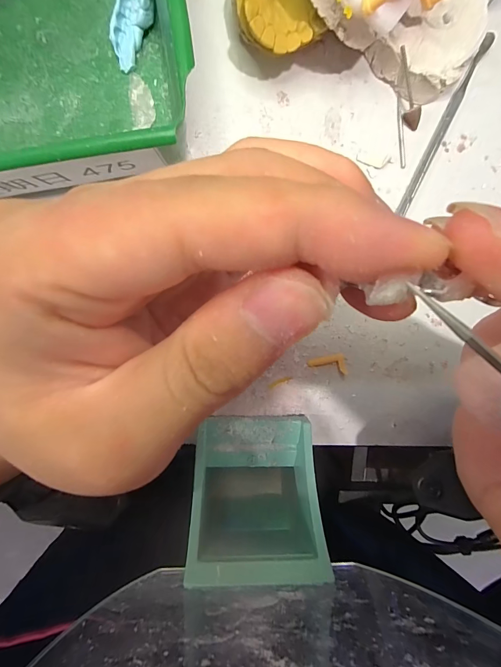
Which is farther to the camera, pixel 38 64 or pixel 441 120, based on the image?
pixel 441 120

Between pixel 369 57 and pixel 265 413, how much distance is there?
23.7 centimetres

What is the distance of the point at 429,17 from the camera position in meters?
0.191

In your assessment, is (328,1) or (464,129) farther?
(464,129)

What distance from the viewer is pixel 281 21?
171 mm

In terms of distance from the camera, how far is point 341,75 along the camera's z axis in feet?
0.667

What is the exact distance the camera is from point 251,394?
0.224 metres

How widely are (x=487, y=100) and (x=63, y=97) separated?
0.266 m

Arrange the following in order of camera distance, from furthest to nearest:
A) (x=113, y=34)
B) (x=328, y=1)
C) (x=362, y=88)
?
1. (x=362, y=88)
2. (x=113, y=34)
3. (x=328, y=1)

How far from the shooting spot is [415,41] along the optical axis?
0.191 metres

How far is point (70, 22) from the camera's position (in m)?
0.186

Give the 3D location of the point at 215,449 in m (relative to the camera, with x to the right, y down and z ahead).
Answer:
(-0.023, 0.078, 0.216)

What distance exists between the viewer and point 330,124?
0.675 feet

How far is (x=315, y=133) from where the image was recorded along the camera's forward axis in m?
0.206

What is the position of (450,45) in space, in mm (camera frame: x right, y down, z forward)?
(120, -172, 193)

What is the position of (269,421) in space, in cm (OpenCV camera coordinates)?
(1.2, 6.0, 21.8)

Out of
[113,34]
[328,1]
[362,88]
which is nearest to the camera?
[328,1]

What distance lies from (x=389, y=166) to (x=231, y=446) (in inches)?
8.36

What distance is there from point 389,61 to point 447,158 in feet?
0.228

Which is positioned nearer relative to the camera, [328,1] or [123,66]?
[328,1]

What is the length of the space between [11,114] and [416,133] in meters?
0.248

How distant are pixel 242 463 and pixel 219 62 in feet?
0.839

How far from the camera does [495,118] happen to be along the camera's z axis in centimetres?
21.4
